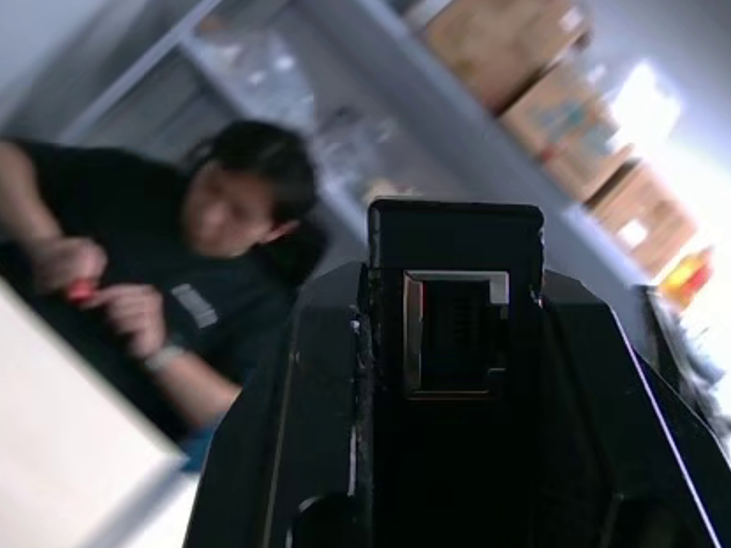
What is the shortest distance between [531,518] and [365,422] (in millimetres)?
27

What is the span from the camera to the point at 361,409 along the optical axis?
0.225 ft

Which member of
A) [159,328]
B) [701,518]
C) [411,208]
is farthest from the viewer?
[159,328]

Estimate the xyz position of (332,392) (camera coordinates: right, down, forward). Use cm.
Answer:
(-0.3, 1.1, 6.9)

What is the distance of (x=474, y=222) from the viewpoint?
0.088 metres

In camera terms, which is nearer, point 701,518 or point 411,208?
point 701,518

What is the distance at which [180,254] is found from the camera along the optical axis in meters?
1.026

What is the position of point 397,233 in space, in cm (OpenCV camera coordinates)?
(0.4, -0.5, 8.8)

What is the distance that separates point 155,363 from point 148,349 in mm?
26

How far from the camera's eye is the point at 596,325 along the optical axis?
0.080 m

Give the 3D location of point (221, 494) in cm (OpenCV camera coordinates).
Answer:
(-1.3, 2.0, 6.3)

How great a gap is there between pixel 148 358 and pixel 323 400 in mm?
941

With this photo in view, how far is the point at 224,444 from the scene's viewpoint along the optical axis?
0.217ft

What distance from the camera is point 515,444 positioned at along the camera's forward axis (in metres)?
0.083

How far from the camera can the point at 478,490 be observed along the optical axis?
0.083m

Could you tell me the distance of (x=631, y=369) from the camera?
0.073 metres

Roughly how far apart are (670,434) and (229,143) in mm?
994

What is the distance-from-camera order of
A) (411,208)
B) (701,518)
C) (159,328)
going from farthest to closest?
1. (159,328)
2. (411,208)
3. (701,518)

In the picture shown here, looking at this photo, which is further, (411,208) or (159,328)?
(159,328)

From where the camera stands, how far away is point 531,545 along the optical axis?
0.081 meters

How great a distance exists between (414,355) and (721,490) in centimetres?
3.5
